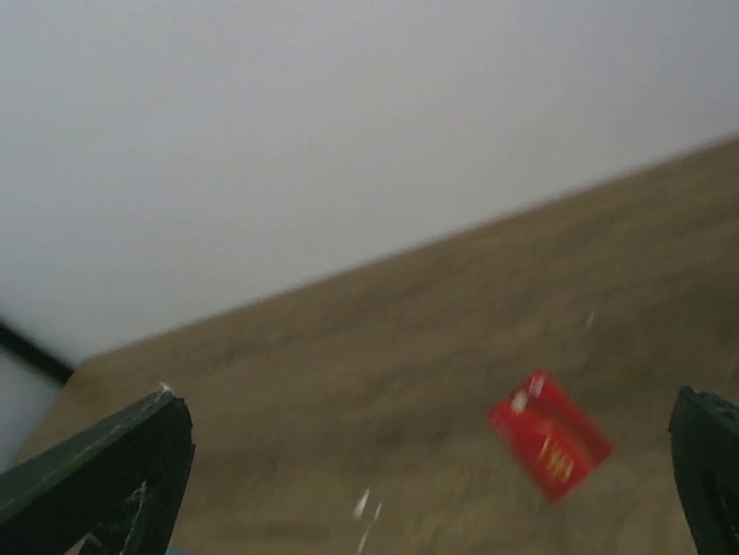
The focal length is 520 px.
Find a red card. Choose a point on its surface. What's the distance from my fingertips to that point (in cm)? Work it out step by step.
Where the fingertips would meet: pixel (430, 423), depth ≈ 9.5 cm
Red card: pixel (548, 434), depth ≈ 36.0 cm
Forward = object depth - fingertip depth = 36.0 - 9.5 = 26.5 cm
Right of the fingertips ≈ 8.7 cm
Down from the fingertips ≈ 10.4 cm
Straight-line distance = √(forward² + right² + down²) = √(26.5² + 8.7² + 10.4²) = 29.8 cm
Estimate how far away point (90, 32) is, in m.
0.463
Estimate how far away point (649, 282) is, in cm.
41.0
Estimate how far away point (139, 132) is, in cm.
53.2
